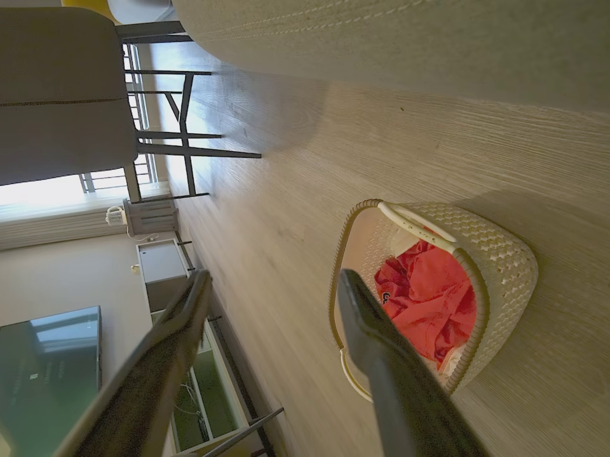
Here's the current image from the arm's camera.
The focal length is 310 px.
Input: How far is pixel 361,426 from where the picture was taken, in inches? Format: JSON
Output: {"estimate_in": 33.2}
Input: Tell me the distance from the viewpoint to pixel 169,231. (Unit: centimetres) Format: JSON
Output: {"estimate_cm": 302.6}
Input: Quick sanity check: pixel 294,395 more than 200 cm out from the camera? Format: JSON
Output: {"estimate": false}
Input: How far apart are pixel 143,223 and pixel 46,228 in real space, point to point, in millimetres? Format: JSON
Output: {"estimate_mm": 1037}
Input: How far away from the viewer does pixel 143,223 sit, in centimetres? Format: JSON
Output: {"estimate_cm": 283.9}
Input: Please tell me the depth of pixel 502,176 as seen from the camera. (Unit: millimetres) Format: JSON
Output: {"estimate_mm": 426}
